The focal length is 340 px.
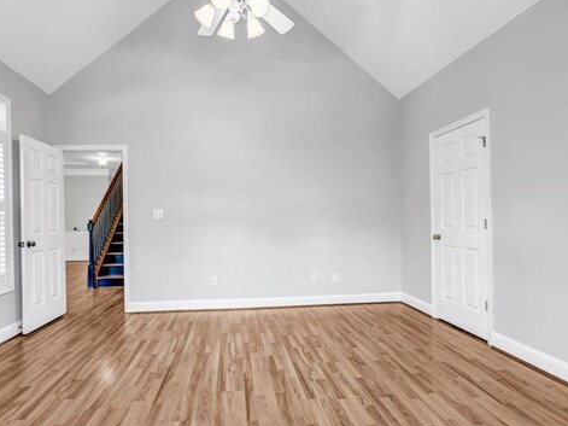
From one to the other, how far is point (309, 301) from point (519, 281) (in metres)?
2.39

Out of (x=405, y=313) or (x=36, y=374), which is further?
(x=405, y=313)

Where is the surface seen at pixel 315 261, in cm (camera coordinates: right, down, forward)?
(42, 67, 465)

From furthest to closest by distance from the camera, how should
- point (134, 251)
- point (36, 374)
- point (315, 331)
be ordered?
point (134, 251), point (315, 331), point (36, 374)

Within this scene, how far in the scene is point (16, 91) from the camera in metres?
3.58

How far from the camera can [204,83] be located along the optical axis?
449 cm

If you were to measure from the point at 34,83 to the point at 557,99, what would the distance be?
5.20m

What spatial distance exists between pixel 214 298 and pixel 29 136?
2896 mm

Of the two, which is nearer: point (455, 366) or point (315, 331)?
point (455, 366)

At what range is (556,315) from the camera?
2632 mm

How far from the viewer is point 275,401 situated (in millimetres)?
2135

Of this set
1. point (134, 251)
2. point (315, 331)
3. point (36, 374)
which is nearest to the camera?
point (36, 374)

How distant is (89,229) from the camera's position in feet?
19.7

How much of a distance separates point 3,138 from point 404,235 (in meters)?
4.88

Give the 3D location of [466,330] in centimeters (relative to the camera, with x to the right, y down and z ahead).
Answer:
(188, 122, 359)

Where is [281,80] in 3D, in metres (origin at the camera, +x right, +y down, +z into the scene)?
(-0.05, -1.79, 4.65)

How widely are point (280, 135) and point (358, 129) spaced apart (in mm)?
1116

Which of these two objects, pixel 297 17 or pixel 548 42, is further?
pixel 297 17

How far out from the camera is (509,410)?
210cm

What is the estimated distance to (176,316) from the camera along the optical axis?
4.08m

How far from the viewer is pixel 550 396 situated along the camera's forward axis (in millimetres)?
2296

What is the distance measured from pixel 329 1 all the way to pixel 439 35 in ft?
4.62

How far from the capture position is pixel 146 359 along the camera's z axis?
280 cm
